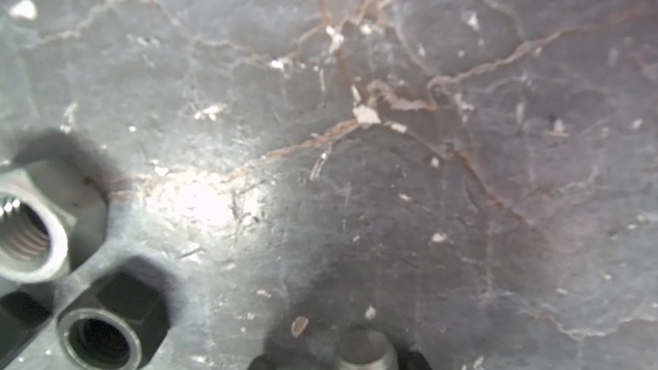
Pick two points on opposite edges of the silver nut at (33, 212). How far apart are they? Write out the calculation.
Physical size ≈ 2.3 cm
Endpoints: (24, 166), (48, 280)
Size in the image = √((48 − 24)² + (280 − 166)²) = 116 px
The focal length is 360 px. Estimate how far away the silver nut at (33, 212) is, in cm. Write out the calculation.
Depth = focal length × physical size / size in the image = 360 × 2.3 / 116 = 7.1 cm
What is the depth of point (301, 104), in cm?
7.4
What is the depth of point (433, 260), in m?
0.09
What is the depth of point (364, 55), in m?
0.07
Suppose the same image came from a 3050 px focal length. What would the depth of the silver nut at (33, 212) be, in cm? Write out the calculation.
Depth = focal length × physical size / size in the image = 3050 × 2.3 / 116 = 60.5 cm
